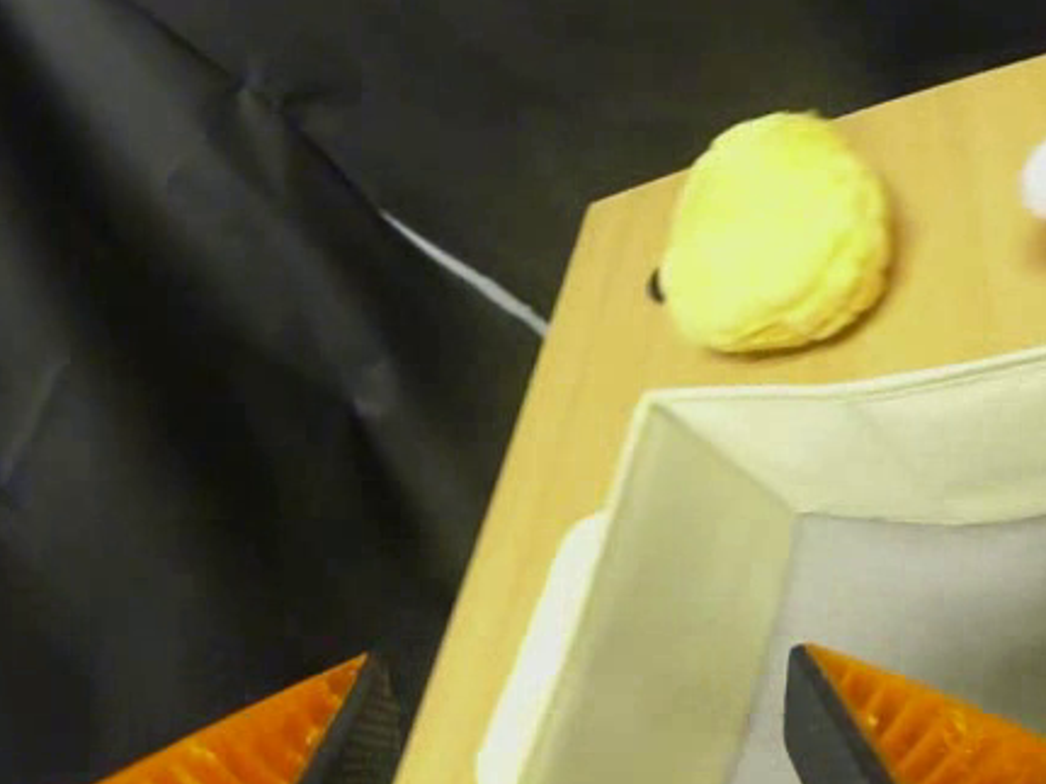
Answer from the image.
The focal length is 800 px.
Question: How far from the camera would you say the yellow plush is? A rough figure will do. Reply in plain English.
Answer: Around 45 cm.

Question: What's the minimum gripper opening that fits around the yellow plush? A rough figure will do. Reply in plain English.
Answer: 14 cm

